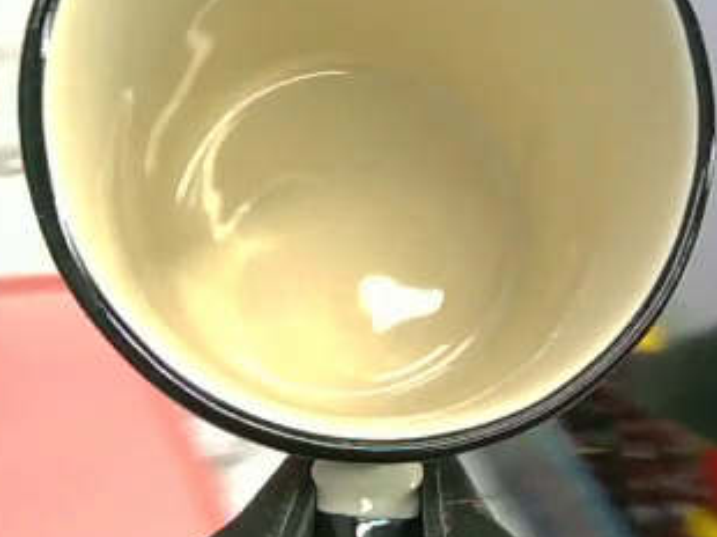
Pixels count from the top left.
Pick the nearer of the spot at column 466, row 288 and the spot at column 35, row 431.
the spot at column 466, row 288
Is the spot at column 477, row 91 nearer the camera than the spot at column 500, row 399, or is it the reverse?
the spot at column 500, row 399
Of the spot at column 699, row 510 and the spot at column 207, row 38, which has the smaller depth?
the spot at column 207, row 38
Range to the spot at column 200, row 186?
147 millimetres
